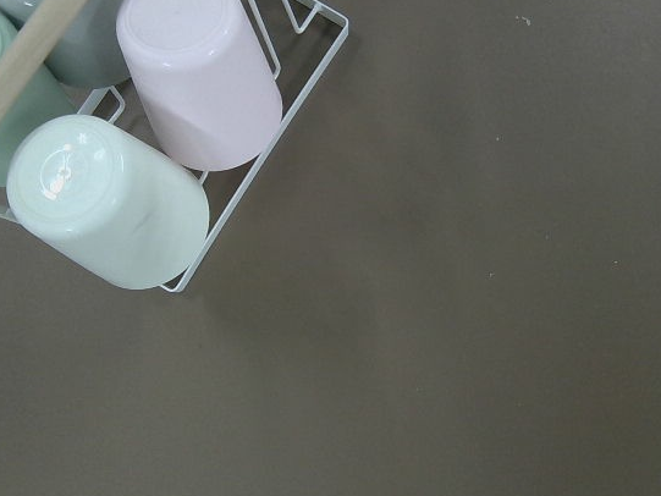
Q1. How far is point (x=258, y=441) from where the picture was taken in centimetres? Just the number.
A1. 36.8

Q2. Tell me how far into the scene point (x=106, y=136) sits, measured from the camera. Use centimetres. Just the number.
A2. 23.7

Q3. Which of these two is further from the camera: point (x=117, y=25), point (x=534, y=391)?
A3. point (x=534, y=391)

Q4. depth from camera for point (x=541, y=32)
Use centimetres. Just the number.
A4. 39.8

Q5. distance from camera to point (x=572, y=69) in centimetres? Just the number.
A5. 39.4

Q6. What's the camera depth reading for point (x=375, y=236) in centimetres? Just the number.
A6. 38.2

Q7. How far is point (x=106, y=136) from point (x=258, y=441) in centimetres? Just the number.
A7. 22.1

